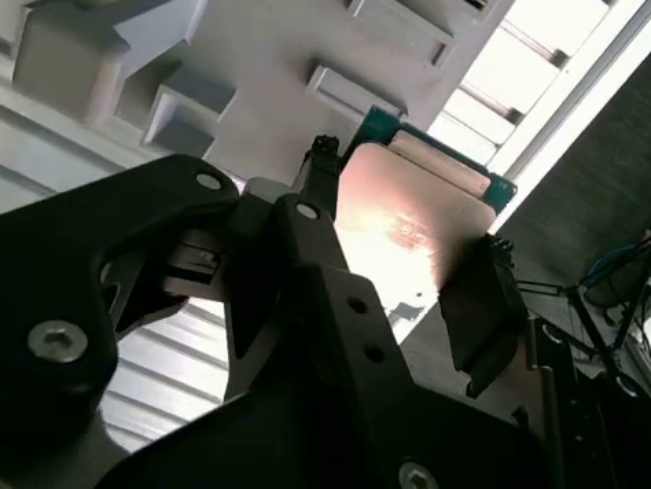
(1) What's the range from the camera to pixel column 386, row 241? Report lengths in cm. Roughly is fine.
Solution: 15
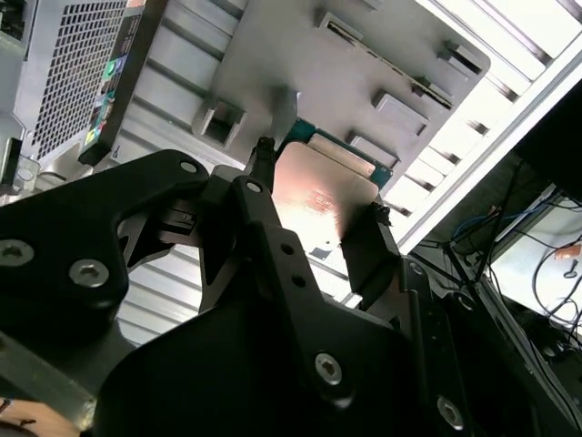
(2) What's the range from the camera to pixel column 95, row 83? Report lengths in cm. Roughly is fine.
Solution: 28
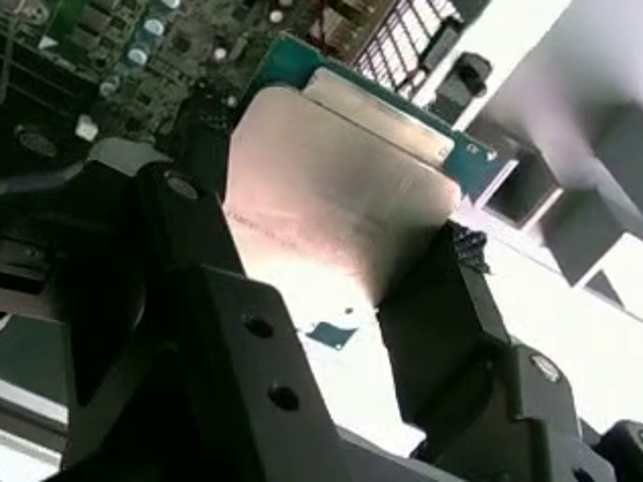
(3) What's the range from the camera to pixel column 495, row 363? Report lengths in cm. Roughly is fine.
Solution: 12
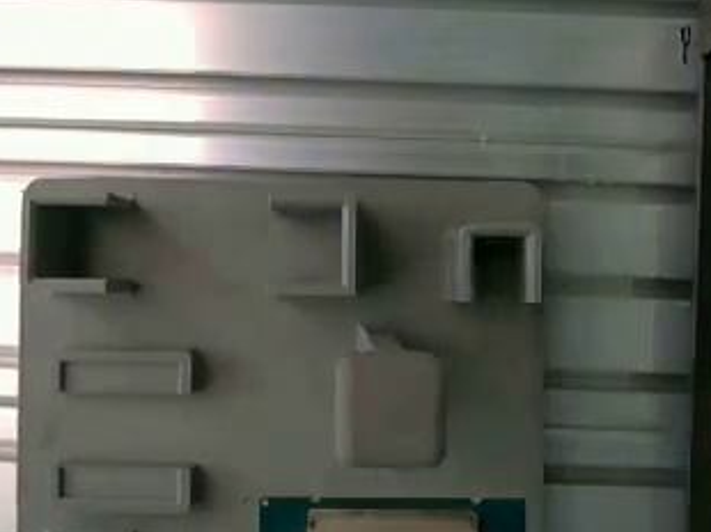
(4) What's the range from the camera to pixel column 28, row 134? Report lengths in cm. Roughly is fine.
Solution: 39
